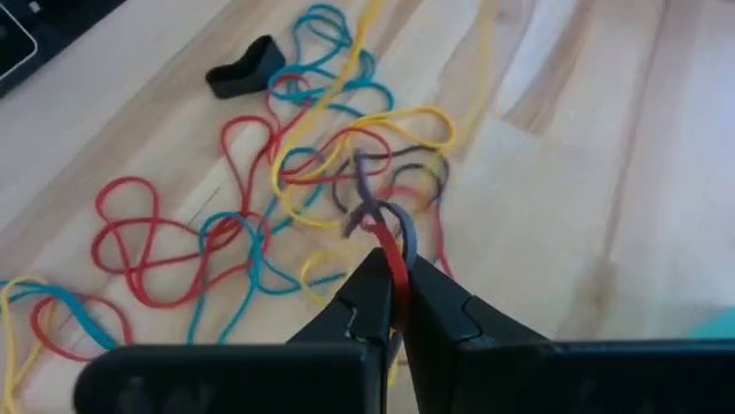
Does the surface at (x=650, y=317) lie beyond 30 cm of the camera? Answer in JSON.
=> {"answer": false}
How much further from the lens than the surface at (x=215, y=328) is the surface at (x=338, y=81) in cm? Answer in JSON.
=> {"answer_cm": 7.2}
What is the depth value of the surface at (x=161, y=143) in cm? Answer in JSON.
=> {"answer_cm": 22.9}
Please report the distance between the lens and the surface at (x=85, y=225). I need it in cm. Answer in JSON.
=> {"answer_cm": 20.4}
